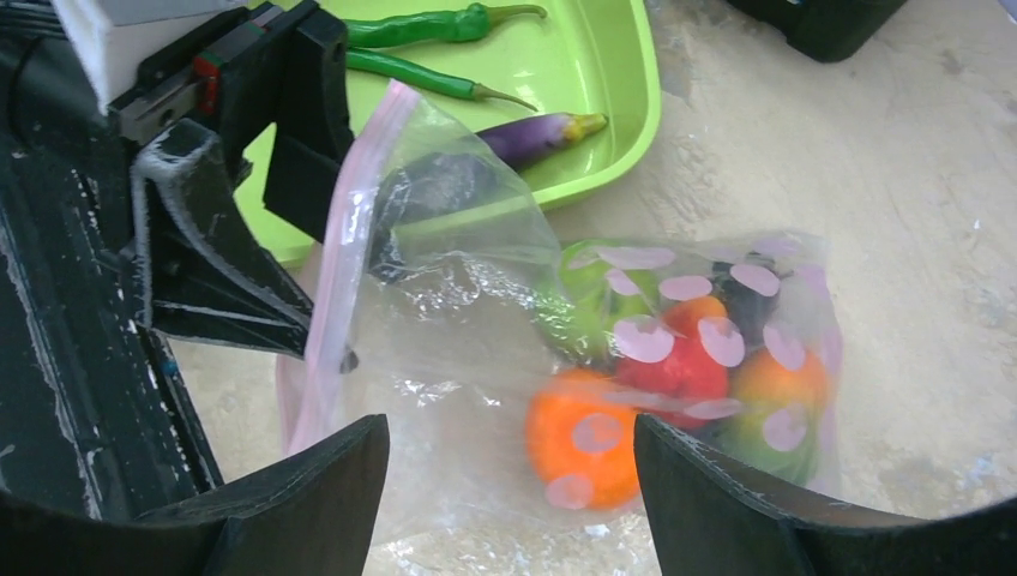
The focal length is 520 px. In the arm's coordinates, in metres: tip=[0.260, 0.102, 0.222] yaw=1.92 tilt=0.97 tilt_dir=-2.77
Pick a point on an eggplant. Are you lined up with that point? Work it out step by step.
Eggplant: pixel (540, 135)
Going straight down, the gripper lands at: (520, 421)
Gap right in the image ≈ 0.015 m
Gap up in the image ≈ 0.194 m
Image right, in the arm's axes = (cos(yaw), sin(yaw)) = (cos(1.92), sin(1.92)) = (-0.342, 0.940)
Image up, in the arm's axes = (-sin(yaw), cos(yaw)) = (-0.940, -0.342)
Move = gap right × image right + gap up × image up = 0.015 × (-0.342, 0.940) + 0.194 × (-0.940, -0.342) = (-0.187, -0.052) m
Goal = tip + move = (0.260, 0.102) + (-0.187, -0.052) = (0.073, 0.050) m
Distance to move = √((-0.187)² + (-0.052)²) = 0.194 m
Lined up (within 0.02 m)? 0.194 ≥ 0.02, so no
